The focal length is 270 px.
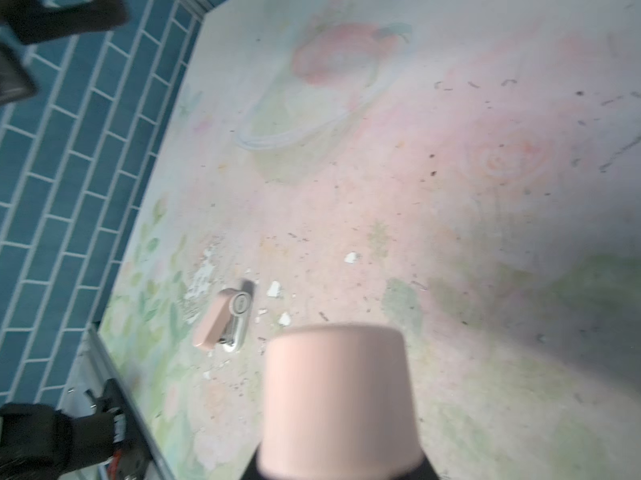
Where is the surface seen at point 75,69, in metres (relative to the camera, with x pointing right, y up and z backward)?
(-0.464, 0.304, -0.554)

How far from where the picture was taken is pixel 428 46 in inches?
10.01

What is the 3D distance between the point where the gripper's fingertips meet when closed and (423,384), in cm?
12.3

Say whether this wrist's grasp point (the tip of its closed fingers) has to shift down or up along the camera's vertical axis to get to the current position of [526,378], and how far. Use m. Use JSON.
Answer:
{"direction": "down", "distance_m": 0.023}

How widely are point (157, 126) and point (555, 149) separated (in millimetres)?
752

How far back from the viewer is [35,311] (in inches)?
22.42

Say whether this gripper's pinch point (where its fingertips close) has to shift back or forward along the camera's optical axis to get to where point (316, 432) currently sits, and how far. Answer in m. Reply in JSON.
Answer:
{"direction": "back", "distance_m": 0.029}

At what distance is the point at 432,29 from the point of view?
0.256 m

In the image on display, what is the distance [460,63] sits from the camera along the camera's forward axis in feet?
0.752

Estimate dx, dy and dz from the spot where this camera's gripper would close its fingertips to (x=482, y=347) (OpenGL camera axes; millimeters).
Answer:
(102, -12, -77)

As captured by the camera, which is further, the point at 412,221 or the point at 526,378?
the point at 412,221

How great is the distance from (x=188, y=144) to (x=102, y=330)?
1.351ft

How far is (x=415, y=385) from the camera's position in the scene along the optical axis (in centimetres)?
18.8

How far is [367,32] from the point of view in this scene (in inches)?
12.18

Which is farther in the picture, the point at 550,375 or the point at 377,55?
the point at 377,55

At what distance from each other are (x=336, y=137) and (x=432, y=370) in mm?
229

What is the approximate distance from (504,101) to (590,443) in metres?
0.208

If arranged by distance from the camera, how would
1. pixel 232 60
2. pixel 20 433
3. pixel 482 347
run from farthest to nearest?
pixel 232 60
pixel 20 433
pixel 482 347

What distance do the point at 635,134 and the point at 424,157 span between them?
123 millimetres

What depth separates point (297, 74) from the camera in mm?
372

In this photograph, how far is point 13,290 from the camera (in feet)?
1.781

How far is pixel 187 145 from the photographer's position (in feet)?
1.783

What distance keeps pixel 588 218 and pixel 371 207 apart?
14.6 centimetres

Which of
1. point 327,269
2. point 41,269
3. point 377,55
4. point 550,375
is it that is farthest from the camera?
point 41,269

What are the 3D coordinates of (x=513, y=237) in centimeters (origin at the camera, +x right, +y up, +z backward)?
(12.8, 0.1, -17.4)

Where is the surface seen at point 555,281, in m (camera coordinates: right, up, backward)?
(0.141, -0.023, -0.154)

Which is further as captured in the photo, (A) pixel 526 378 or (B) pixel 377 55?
(B) pixel 377 55
